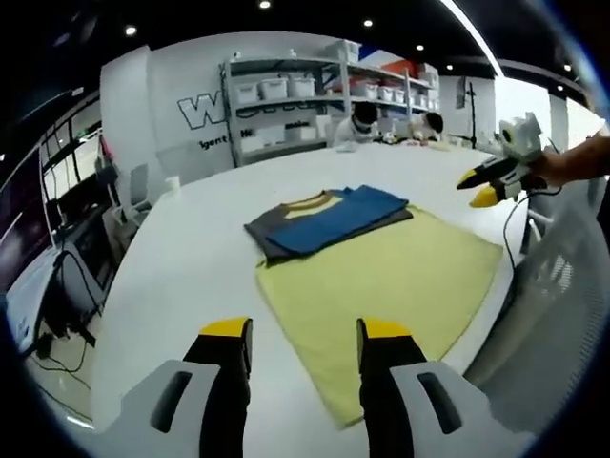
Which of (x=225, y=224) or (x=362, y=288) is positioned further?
(x=225, y=224)

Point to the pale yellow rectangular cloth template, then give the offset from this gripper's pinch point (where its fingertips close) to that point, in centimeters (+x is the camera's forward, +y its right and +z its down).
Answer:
(400, 286), offset (10.7, 12.0, 2.4)

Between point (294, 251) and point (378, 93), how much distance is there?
3.382 m

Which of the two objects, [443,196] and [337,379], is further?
[443,196]

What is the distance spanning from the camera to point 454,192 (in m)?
0.473

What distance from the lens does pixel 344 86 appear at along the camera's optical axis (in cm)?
215.7

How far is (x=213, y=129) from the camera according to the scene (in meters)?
2.187

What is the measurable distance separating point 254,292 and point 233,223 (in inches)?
9.10

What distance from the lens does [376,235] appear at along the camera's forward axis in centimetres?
33.8

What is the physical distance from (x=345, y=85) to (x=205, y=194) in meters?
2.432

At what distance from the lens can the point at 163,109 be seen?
1.706 metres

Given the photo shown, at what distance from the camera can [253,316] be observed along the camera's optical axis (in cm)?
21.9

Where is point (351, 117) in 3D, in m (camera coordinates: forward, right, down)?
(1.608, 0.383, -0.996)

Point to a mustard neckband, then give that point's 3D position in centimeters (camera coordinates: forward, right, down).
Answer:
(307, 203), at (48.1, -0.3, -5.9)

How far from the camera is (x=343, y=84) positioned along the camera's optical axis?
2.147 metres

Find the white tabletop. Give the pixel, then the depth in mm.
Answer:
(181, 258), 338 mm

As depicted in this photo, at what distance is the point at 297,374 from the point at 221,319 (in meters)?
0.119

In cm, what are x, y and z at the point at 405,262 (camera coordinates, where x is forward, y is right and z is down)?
(26.8, 14.1, 5.0)

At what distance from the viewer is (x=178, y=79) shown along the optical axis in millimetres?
1641

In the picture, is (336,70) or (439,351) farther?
(336,70)
